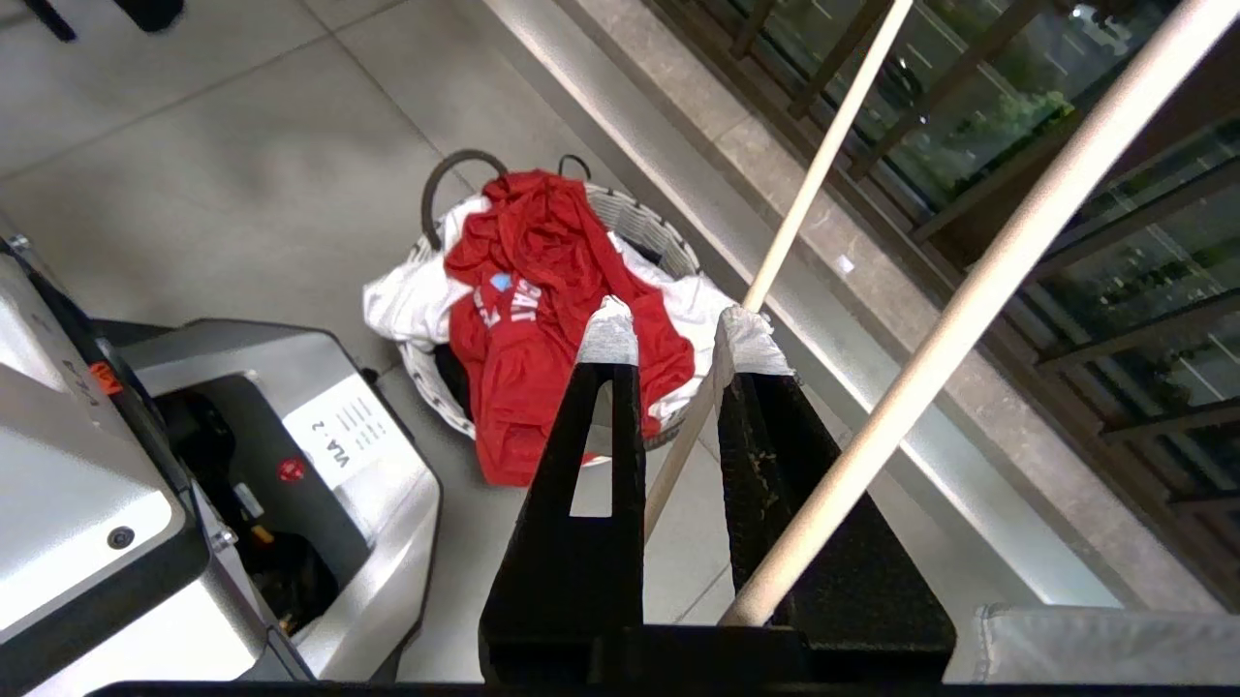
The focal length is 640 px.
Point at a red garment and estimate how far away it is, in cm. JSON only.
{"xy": [536, 240], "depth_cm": 71.7}
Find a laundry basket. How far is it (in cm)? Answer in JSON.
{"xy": [626, 216], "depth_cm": 82.9}
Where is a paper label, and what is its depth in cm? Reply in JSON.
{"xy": [342, 427], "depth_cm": 73.4}
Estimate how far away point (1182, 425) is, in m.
0.78
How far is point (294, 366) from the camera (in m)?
0.74
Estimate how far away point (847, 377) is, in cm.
107.6
